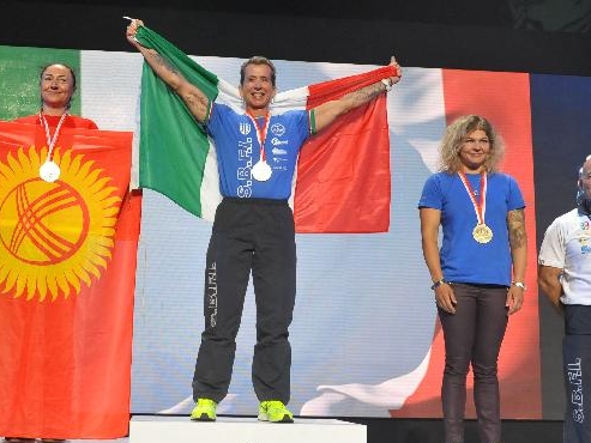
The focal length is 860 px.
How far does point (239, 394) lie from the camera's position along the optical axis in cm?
518

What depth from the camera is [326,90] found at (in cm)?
361

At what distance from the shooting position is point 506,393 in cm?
539

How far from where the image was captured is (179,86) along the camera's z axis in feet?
11.3

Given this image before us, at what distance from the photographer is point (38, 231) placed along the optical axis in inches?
124

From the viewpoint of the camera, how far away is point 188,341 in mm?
5147

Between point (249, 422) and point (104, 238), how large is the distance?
85 cm

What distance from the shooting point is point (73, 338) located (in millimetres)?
3112

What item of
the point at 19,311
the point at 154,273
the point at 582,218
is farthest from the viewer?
the point at 154,273

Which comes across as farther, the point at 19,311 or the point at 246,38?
the point at 246,38

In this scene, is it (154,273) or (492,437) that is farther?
(154,273)

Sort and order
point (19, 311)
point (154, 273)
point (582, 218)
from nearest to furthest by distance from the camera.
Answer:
point (19, 311) → point (582, 218) → point (154, 273)

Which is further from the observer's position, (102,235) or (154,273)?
(154,273)

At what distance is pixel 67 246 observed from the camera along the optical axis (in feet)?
10.3

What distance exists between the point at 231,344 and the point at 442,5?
350 cm

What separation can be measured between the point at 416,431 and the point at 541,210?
63.0 inches

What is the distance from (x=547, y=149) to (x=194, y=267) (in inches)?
94.5

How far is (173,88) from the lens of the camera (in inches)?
136

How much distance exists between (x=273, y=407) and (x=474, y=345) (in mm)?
798

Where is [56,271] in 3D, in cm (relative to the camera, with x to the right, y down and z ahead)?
(-88, 18, 313)

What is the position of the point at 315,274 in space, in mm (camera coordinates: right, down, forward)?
(122, 327, 5331)

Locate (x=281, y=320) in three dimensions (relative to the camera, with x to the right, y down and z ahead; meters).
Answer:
(-0.06, 0.37, 3.22)

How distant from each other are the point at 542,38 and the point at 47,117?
3.78m
